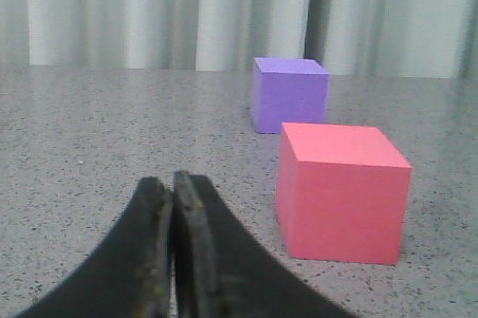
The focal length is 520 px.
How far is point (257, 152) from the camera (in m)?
0.440
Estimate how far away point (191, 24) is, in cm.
72.7
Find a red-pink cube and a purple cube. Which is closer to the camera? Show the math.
Red-pink cube: at (343, 184), depth ≈ 28.2 cm
Purple cube: at (289, 85), depth ≈ 47.1 cm
Comparison: 28.2 < 47.1
Closer: red-pink cube
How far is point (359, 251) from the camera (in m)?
0.293
